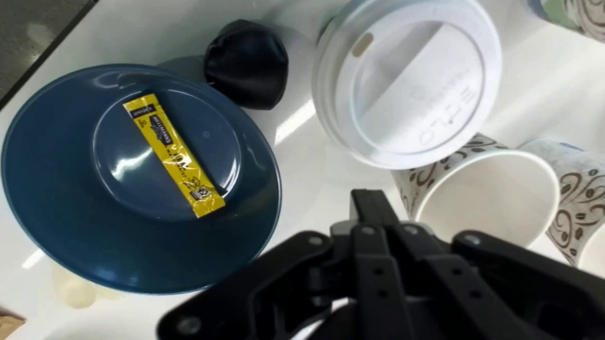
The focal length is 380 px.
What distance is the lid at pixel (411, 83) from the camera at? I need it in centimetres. 16.7 centimetres
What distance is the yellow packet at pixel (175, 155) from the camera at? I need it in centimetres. 28.7 centimetres
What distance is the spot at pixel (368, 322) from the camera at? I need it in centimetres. 7.8 centimetres
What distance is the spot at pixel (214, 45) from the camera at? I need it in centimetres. 22.1 centimetres
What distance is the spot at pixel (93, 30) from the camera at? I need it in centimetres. 25.3 centimetres
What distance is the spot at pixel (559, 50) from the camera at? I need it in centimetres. 29.1 centimetres
